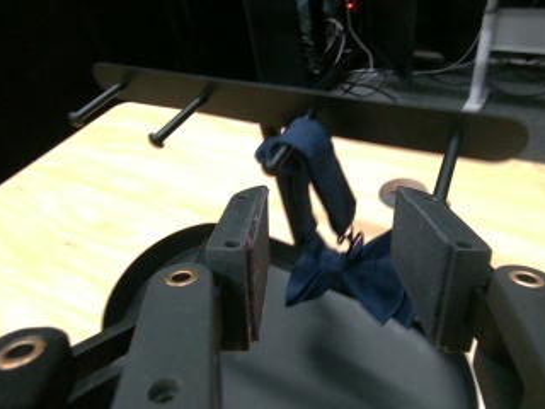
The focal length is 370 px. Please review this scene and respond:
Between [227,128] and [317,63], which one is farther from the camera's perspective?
[317,63]

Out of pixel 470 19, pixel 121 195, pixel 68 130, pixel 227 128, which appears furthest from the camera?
pixel 470 19

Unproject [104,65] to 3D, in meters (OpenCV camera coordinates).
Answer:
(-0.103, -0.086, 0.235)

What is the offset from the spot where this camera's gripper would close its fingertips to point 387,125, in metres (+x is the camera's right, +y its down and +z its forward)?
(0.033, -0.041, 0.048)

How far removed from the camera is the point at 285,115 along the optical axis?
18.5 centimetres

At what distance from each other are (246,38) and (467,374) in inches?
61.29

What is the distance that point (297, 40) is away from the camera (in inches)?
59.07

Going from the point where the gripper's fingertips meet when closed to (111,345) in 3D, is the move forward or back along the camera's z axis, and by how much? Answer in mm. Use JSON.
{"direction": "back", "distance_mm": 43}

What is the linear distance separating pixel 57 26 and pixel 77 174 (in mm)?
793

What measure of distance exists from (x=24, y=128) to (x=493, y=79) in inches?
71.51

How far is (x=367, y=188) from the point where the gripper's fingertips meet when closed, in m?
0.296

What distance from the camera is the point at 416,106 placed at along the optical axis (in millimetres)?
146

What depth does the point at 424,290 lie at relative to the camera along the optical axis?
84 mm

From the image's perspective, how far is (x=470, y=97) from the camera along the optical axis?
1.453 metres

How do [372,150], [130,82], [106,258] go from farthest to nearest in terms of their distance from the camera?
[372,150] → [106,258] → [130,82]

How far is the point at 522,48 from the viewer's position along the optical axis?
4.194ft

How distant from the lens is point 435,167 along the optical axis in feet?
1.284

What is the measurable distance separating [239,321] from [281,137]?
104mm

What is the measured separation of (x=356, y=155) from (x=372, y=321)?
0.703 feet

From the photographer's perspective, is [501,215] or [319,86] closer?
[501,215]

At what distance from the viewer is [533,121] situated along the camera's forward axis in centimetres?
135.6

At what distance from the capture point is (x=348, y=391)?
251mm

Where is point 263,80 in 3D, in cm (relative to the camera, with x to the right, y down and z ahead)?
(-3.9, -55.6, 167.3)

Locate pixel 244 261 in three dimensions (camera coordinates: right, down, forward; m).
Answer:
(-0.005, 0.011, 0.075)

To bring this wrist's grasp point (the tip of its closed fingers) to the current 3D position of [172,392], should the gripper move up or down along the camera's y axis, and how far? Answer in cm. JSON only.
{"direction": "down", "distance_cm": 1.8}

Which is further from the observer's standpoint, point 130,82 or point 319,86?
point 319,86

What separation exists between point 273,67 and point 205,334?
1673 millimetres
